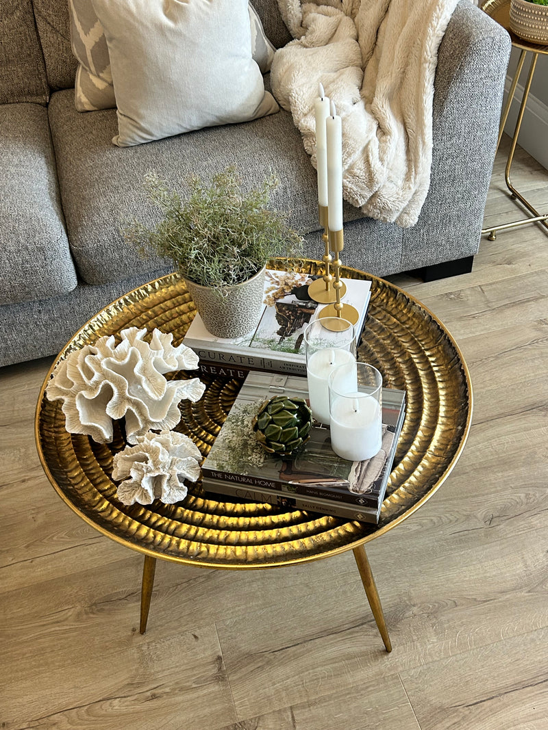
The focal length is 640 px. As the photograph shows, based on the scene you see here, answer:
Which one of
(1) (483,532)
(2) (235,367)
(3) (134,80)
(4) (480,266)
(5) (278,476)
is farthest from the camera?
(4) (480,266)

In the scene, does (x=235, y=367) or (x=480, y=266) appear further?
(x=480, y=266)

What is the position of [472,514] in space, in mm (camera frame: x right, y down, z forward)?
(421, 316, 1356)

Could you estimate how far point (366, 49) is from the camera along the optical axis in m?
1.74

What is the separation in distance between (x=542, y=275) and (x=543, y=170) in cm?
61

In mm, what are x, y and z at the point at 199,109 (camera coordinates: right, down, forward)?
(-189, -651, 1631)

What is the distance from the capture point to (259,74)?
172 cm

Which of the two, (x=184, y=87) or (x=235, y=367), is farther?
(x=184, y=87)

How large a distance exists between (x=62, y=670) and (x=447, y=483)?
0.86 metres

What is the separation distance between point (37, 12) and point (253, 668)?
1816 mm

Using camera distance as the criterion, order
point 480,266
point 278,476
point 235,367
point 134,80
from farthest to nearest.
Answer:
point 480,266 → point 134,80 → point 235,367 → point 278,476

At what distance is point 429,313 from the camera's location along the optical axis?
119cm

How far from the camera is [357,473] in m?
0.88

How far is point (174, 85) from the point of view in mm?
1580

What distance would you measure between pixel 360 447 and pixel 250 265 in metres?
0.34

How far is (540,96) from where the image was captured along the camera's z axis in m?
2.28

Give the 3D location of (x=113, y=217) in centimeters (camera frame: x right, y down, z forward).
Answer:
(-38, -35, 151)

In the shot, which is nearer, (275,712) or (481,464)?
(275,712)

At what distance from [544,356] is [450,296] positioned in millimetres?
326

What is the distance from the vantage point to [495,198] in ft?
7.11

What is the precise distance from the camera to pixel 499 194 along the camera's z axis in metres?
2.18

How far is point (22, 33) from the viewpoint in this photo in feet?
6.08

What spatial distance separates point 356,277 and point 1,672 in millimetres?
1011
